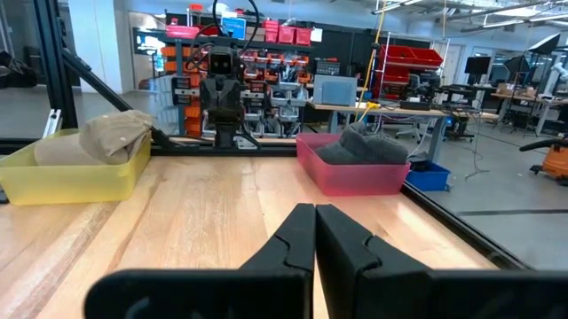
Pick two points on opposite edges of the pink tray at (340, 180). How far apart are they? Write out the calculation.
Actual span ~ 25.8 cm
Edges: (297, 150), (398, 191)
Span in pixels = sqrt((398 - 297)**2 + (191 - 150)**2) = 109 px
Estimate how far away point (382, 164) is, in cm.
57.5
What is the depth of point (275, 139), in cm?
90.4
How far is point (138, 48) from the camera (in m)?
4.86
